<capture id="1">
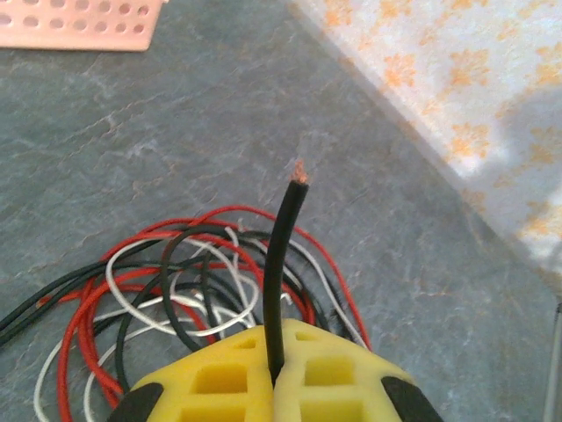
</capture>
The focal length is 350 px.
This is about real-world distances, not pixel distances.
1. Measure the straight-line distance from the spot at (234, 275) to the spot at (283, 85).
~26.1 cm
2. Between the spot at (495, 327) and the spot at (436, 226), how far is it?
~10.9 cm
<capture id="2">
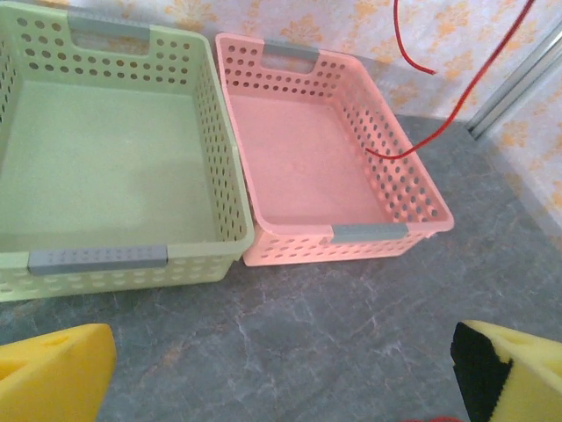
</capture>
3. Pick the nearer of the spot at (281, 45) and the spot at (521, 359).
The spot at (521, 359)
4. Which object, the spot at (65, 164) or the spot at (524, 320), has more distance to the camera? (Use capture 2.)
The spot at (524, 320)
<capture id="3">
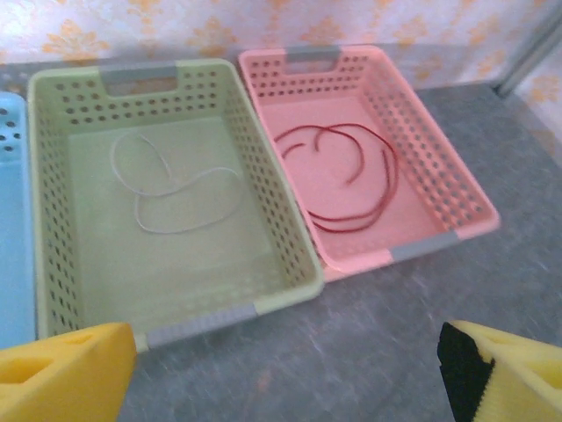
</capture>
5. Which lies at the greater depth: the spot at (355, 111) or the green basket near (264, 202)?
The spot at (355, 111)
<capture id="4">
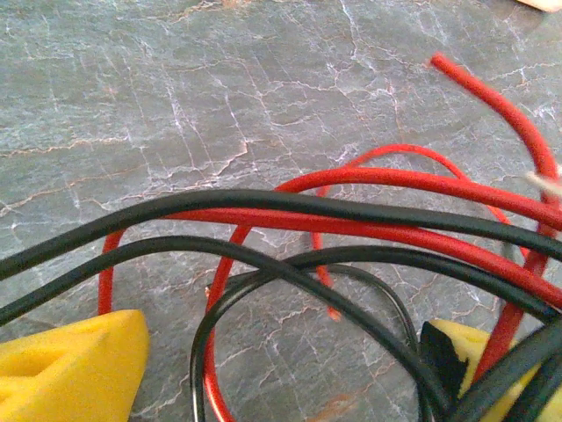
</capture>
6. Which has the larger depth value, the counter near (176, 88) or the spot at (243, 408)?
The counter near (176, 88)
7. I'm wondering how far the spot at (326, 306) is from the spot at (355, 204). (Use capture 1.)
~11.7 cm
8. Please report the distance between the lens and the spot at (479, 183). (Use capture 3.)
~50.0 cm
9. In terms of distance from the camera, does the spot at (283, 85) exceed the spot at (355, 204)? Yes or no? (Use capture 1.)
Yes
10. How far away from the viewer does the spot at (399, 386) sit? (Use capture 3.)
~33.5 cm
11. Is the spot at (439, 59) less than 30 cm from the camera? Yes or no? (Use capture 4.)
Yes
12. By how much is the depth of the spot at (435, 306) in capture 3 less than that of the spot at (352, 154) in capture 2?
10.1 cm
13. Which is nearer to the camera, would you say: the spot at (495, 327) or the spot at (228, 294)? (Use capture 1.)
The spot at (228, 294)
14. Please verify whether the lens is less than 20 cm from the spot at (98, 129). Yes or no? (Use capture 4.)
Yes
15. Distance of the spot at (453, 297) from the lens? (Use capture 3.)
~39.7 cm
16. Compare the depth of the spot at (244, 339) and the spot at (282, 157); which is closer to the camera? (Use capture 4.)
The spot at (244, 339)
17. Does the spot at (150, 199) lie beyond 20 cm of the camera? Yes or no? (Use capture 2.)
Yes
